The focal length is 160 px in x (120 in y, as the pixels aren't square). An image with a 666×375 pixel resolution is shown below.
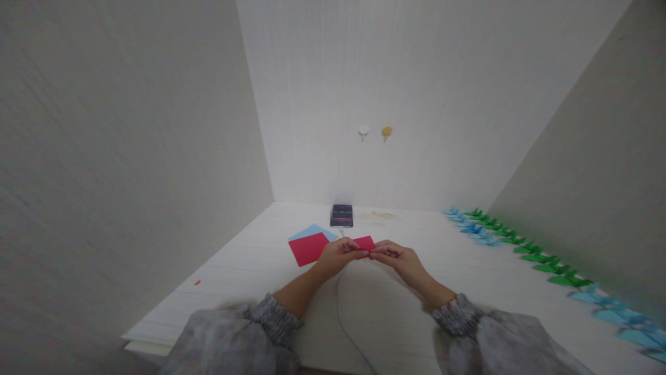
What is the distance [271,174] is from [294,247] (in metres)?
0.368

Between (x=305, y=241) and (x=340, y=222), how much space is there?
5.54 inches

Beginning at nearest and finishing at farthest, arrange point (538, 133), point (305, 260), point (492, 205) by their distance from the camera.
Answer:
point (305, 260)
point (538, 133)
point (492, 205)

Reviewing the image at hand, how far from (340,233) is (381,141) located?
0.403 meters

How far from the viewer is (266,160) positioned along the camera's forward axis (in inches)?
23.62

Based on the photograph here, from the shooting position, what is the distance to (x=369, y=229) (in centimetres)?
52.3

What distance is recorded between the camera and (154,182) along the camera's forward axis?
1.662 feet

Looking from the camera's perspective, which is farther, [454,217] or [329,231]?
[454,217]

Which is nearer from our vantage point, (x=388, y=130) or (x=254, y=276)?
(x=254, y=276)

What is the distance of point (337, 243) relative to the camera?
0.327 metres

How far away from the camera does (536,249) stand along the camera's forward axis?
1.421 ft

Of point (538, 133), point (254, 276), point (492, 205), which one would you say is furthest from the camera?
point (492, 205)

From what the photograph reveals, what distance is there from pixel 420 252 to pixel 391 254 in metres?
0.142

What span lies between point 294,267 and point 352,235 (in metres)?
0.194

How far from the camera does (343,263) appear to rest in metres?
0.311

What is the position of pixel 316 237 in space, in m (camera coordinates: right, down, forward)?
(-0.051, 0.198, 0.476)

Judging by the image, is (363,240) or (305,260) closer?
(363,240)

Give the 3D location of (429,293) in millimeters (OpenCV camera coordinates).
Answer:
(162, 239, 273)

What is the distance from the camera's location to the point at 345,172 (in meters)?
0.597

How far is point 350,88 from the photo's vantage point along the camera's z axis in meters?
0.452

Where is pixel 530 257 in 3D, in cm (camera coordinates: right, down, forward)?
(52.0, 25.0, 42.8)

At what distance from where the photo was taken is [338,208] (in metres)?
0.621

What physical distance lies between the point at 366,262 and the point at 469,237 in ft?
1.177
